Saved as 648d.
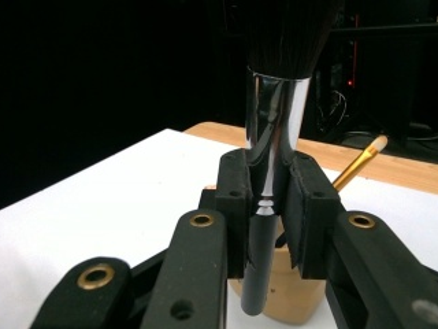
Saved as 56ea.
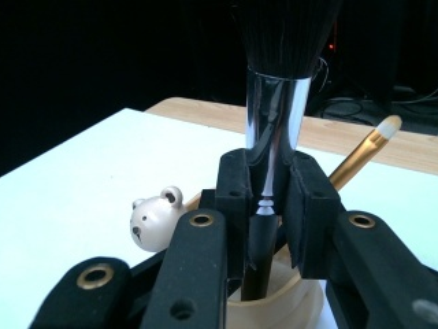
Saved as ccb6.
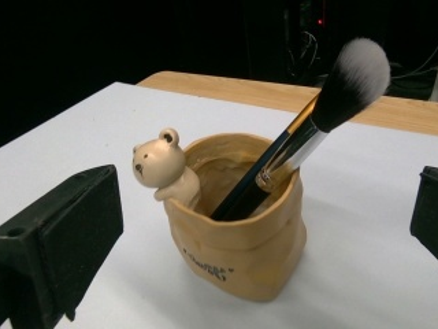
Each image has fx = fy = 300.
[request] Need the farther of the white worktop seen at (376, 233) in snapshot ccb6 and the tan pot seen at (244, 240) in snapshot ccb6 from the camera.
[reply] white worktop
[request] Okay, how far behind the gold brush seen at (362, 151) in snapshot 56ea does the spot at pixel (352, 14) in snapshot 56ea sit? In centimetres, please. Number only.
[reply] 138
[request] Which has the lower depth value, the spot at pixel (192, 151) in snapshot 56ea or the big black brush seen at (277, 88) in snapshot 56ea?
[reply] big black brush seen at (277, 88) in snapshot 56ea
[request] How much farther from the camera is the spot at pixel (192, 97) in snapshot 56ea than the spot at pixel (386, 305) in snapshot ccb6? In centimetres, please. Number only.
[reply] 136
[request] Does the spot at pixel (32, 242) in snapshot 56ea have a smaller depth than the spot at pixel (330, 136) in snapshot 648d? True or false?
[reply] true
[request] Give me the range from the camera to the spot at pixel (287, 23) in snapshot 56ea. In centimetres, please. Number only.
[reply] 7
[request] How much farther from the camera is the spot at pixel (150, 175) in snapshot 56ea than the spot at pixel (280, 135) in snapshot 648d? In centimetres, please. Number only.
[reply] 26
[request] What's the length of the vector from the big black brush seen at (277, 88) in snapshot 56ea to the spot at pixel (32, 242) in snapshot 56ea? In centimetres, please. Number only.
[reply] 30
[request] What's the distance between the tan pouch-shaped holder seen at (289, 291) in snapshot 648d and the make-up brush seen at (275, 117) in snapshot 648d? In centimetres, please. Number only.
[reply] 15
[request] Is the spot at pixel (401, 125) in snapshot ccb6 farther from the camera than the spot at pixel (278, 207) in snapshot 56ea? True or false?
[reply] true
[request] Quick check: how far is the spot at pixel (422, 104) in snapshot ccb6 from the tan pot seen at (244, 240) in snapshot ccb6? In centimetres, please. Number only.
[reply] 31
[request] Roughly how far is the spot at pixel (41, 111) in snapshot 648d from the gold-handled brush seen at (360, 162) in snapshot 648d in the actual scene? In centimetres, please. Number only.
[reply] 110
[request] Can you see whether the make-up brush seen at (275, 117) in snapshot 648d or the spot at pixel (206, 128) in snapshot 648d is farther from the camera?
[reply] spot at pixel (206, 128) in snapshot 648d
